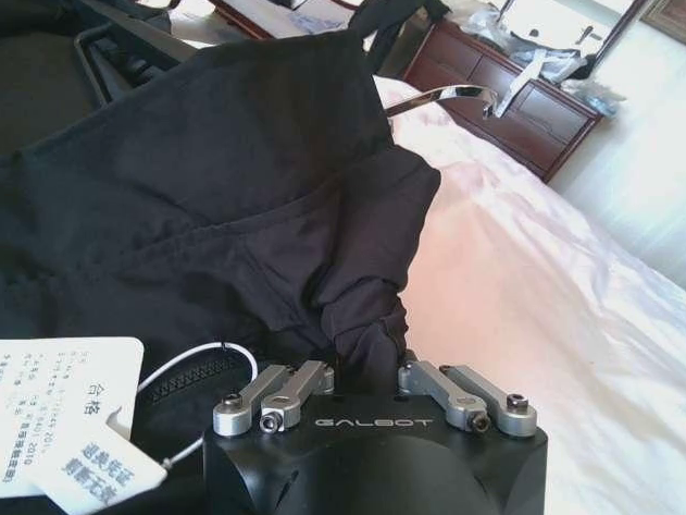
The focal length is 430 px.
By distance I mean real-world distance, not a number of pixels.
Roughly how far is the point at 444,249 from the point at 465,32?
2.60 metres

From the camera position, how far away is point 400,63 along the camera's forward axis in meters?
2.83

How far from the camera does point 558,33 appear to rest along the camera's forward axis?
2.73 meters

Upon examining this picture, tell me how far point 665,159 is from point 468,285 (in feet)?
9.72

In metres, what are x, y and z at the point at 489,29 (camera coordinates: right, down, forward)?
(0.889, -1.376, 2.569)

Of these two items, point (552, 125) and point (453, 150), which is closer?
point (453, 150)

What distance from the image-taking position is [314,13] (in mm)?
3367

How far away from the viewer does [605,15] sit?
2595mm

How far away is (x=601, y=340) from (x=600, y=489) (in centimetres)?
28.7

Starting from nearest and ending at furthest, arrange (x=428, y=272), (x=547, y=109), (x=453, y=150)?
(x=428, y=272)
(x=453, y=150)
(x=547, y=109)

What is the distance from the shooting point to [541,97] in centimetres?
247.8

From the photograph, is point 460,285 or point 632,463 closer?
point 632,463

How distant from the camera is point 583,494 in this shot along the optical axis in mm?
294

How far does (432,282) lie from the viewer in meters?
0.43

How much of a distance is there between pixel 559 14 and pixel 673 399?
2991 millimetres

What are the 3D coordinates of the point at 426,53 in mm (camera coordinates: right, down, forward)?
(541, -1313, 2742)

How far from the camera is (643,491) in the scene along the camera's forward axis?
1.059ft
